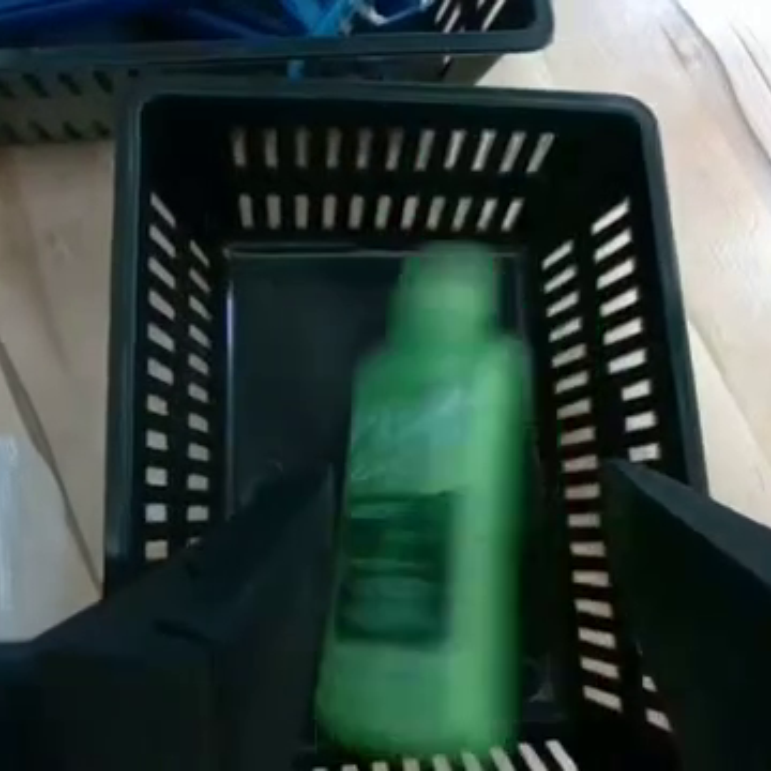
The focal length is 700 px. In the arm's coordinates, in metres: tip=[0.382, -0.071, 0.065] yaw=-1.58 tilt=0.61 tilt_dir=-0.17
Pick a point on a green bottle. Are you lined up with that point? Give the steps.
Green bottle: pixel (425, 515)
Going straight down, the gripper lands at: (453, 510)
Gap right in the picture ≈ -0.006 m
Gap up in the picture ≈ -0.001 m
Picture right, in the arm's axes = (cos(yaw), sin(yaw)) = (cos(-1.58), sin(-1.58)) = (-0.009, -1.000)
Picture up, in the arm's axes = (-sin(yaw), cos(yaw)) = (1.000, -0.009)
Move = gap right * picture right + gap up * picture up = -0.006 * (-0.009, -1.000) + (-0.001) * (1.000, -0.009) = (-0.001, 0.006) m
Target = tip + move = (0.382, -0.071) + (-0.001, 0.006) = (0.381, -0.065) m
Length of the move = sqrt((-0.001)^2 + 0.006^2) = 0.006 m
Lined up (within 0.02 m)? 0.006 < 0.02, so yes
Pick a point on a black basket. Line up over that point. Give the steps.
Black basket: pixel (388, 150)
Going straight down, the gripper lands at: (453, 510)
Gap right in the picture ≈ -0.015 m
Gap up in the picture ≈ 0.078 m
Picture right, in the arm's axes = (cos(yaw), sin(yaw)) = (cos(-1.58), sin(-1.58)) = (-0.009, -1.000)
Picture up, in the arm's axes = (-sin(yaw), cos(yaw)) = (1.000, -0.009)
Move = gap right * picture right + gap up * picture up = -0.015 * (-0.009, -1.000) + 0.078 * (1.000, -0.009) = (0.078, 0.014) m
Target = tip + move = (0.382, -0.071) + (0.078, 0.014) = (0.460, -0.057) m
Length of the move = sqrt(0.078^2 + 0.014^2) = 0.079 m
Lined up already (within 0.02 m)? 0.079 >= 0.02, so no
